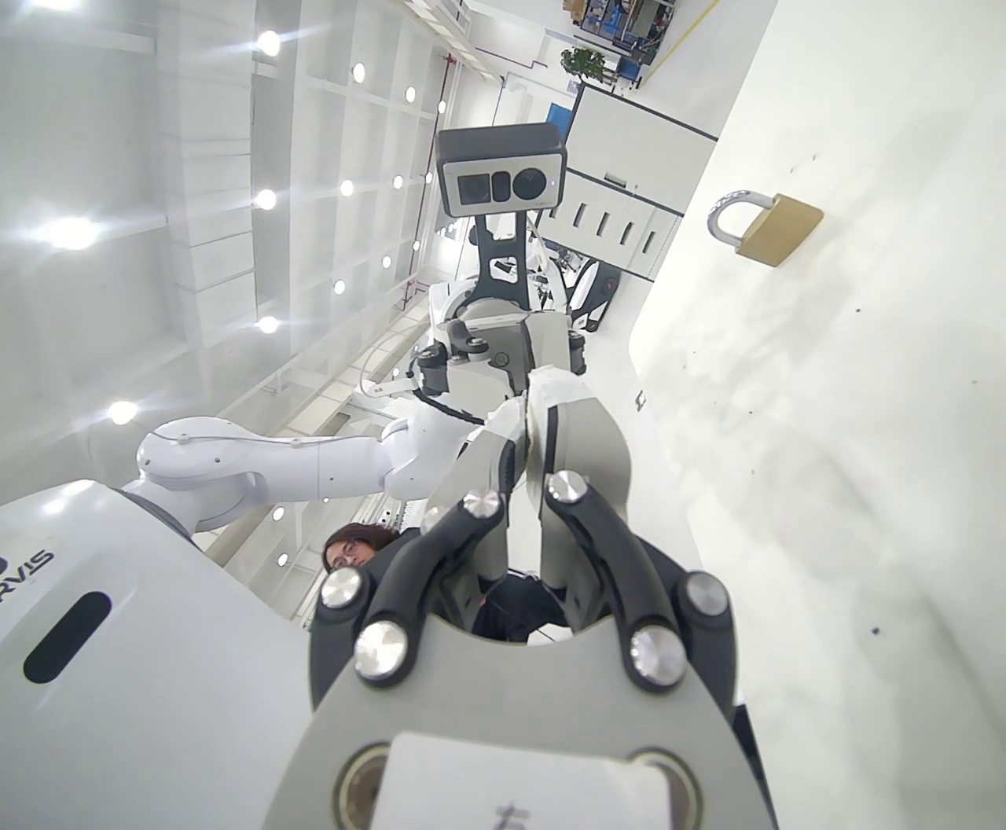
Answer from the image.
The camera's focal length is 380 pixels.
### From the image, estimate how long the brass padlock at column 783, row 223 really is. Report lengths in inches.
2.5 inches

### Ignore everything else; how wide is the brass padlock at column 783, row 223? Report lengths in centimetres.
4.0 centimetres

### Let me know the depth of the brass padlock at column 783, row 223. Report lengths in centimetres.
24.0 centimetres

